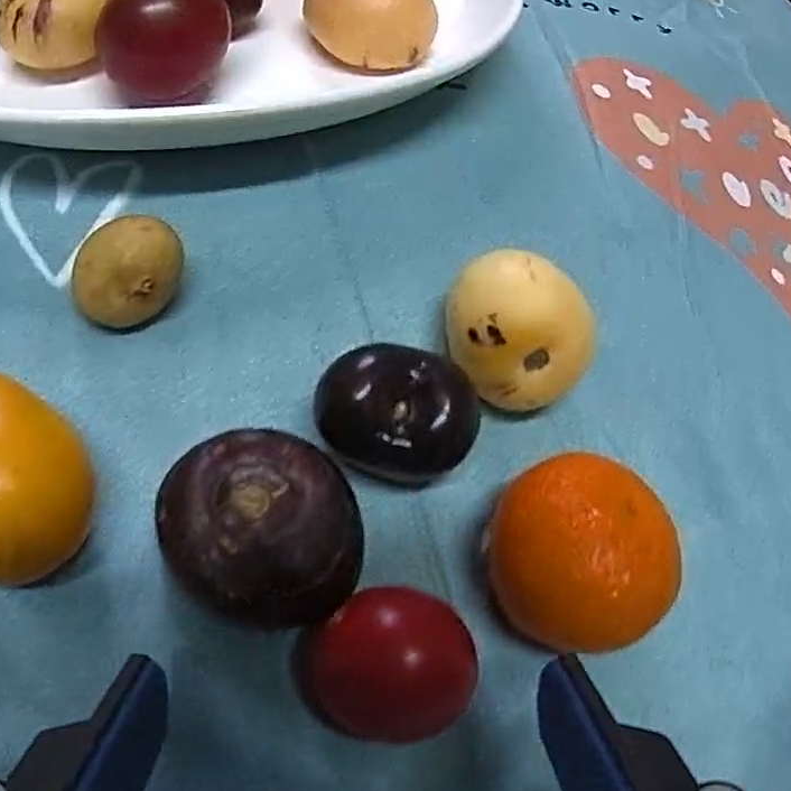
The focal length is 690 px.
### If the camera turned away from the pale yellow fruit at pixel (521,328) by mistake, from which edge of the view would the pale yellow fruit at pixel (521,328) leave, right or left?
right

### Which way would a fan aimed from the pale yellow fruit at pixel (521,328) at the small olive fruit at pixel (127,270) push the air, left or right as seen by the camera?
left

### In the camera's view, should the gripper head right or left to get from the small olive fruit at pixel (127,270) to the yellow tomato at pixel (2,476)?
left

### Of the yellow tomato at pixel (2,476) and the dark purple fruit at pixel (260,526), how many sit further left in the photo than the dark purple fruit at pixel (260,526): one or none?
one

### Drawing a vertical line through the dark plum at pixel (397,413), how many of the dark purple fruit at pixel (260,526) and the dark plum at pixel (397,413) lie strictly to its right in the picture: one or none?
none

